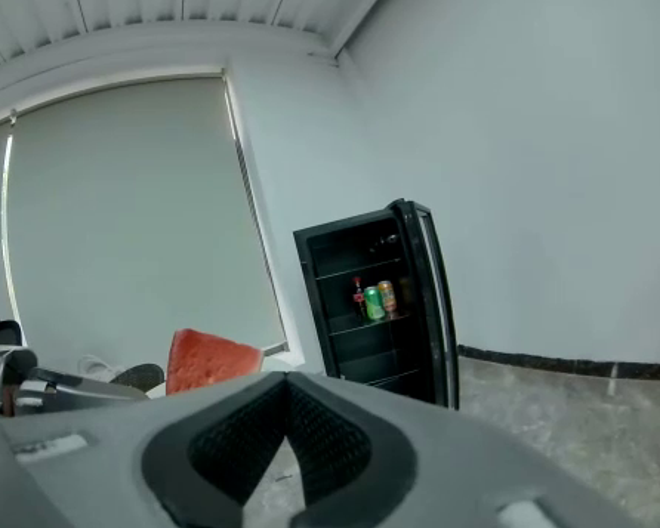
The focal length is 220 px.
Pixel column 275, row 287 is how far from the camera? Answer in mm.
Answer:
approx. 1356 mm
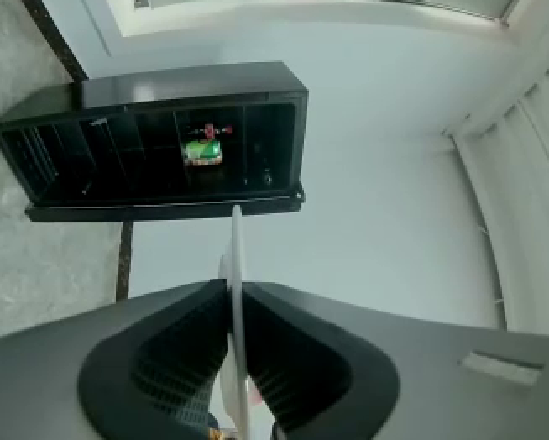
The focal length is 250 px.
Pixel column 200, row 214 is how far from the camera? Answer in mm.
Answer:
approx. 818 mm
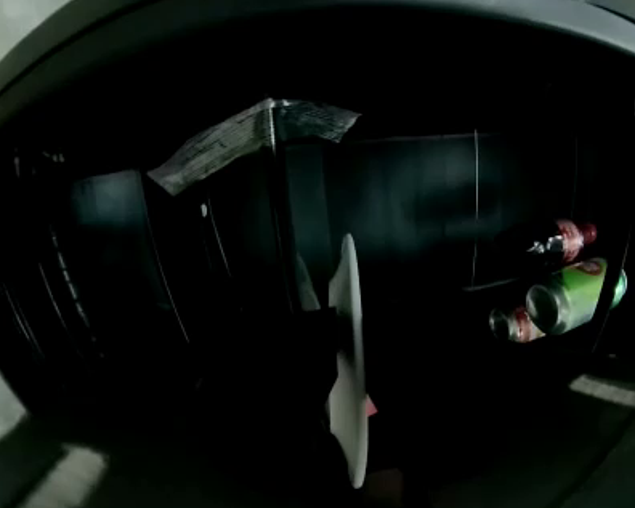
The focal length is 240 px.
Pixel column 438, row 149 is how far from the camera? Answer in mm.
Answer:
approx. 278 mm
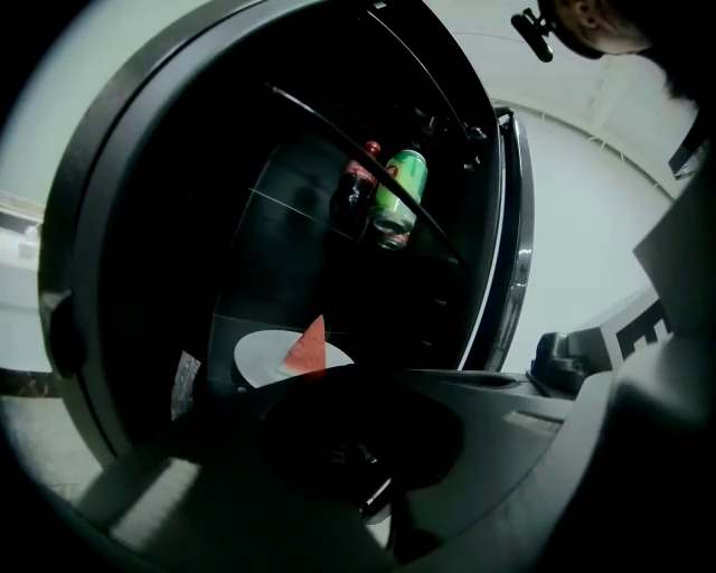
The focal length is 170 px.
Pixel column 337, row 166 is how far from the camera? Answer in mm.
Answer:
approx. 324 mm
